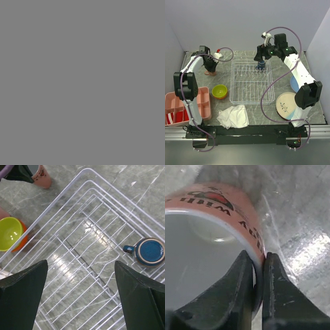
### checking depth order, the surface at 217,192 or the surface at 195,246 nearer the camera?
That would be the surface at 217,192.

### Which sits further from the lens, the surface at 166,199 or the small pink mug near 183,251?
The small pink mug near 183,251 is further away.

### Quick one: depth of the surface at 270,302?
8.8 cm from the camera.

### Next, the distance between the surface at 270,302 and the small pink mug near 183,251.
Close to 11.0 cm.

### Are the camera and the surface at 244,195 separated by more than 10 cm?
yes

